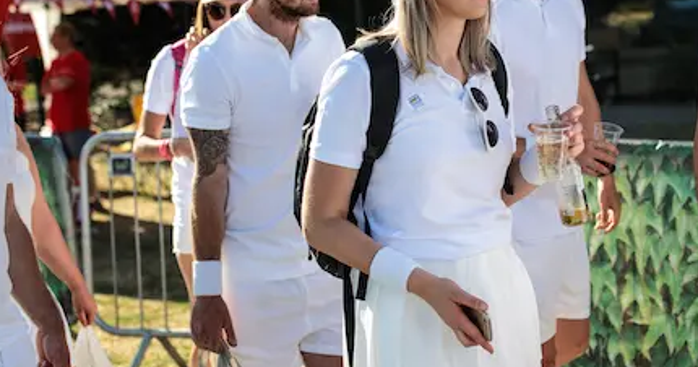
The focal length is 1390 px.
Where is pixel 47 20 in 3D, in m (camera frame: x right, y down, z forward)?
(-4.71, -2.56, 22.22)

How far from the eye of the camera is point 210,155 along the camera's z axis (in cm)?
481

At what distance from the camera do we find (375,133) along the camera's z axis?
3513mm

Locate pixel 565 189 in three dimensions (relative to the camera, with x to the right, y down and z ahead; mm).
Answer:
(599, 16, 3829)

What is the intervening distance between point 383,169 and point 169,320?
246 inches

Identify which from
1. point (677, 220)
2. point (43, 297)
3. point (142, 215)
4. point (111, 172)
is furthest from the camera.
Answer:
point (142, 215)

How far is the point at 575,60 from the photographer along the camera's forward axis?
16.9 ft

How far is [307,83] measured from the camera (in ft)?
16.1

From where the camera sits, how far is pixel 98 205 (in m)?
15.4

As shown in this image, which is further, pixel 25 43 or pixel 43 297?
pixel 25 43

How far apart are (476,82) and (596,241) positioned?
2.46m

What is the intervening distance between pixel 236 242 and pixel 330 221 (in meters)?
1.49

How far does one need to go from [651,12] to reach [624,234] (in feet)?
45.3

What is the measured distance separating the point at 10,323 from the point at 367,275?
40.3 inches

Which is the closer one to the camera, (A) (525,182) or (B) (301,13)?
(A) (525,182)

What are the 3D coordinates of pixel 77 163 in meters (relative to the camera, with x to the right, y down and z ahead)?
(-2.74, -0.21, 14.30)

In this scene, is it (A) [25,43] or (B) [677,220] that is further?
(A) [25,43]

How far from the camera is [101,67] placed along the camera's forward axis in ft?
77.2

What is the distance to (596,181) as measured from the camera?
5.99 meters

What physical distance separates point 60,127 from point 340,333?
9674mm

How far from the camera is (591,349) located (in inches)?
240

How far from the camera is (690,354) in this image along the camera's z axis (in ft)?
18.6

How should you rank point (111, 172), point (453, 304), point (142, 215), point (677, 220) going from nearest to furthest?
point (453, 304), point (677, 220), point (111, 172), point (142, 215)
